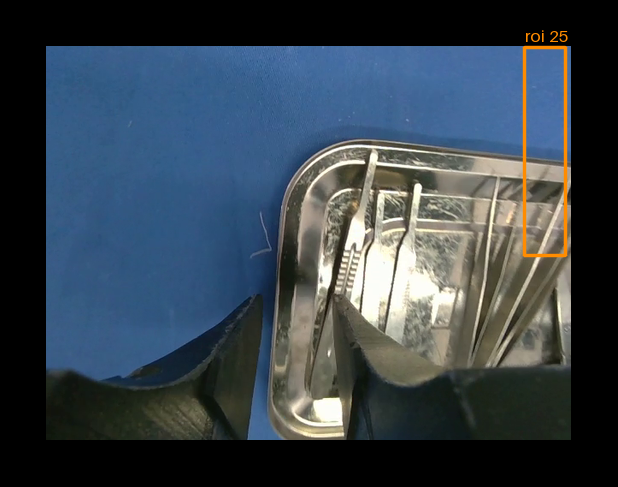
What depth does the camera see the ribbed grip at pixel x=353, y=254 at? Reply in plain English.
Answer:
It's about 0.155 m away.
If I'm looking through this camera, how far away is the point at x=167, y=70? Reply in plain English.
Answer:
0.128 m.
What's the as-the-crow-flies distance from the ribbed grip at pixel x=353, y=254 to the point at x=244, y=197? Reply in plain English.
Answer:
Just about 0.055 m.
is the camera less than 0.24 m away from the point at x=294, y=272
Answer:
yes
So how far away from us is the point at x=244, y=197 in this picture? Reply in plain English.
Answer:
I'd estimate 0.146 m.
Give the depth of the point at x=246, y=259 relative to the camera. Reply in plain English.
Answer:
It's about 0.154 m away.
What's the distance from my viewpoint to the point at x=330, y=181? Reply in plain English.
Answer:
Estimated at 0.145 m.
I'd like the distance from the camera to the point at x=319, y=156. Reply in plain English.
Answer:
It's 0.140 m away.
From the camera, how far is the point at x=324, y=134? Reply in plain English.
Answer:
Depth: 0.142 m.
